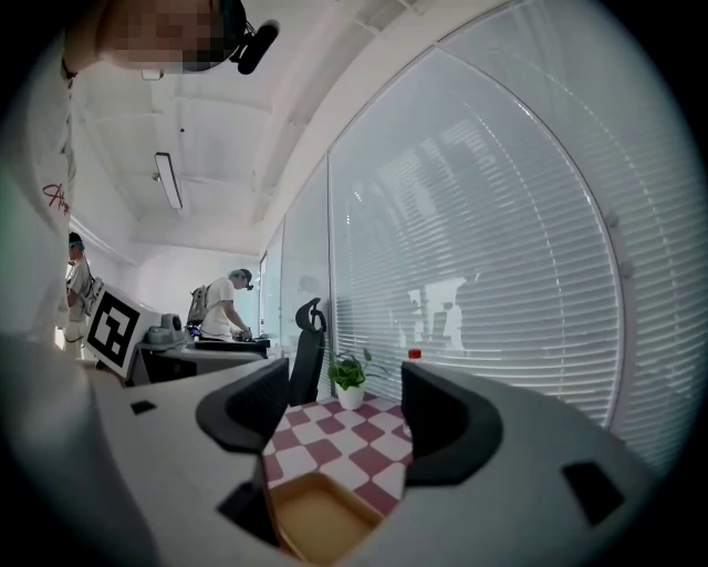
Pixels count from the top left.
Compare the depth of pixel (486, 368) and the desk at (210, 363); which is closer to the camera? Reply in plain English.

The desk at (210, 363) is in front.

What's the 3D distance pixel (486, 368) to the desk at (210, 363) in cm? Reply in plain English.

It's about 55.1 cm.

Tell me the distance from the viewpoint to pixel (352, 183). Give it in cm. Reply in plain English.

I'd estimate 86.6 cm.

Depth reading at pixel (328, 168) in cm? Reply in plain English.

The depth is 112.5 cm.

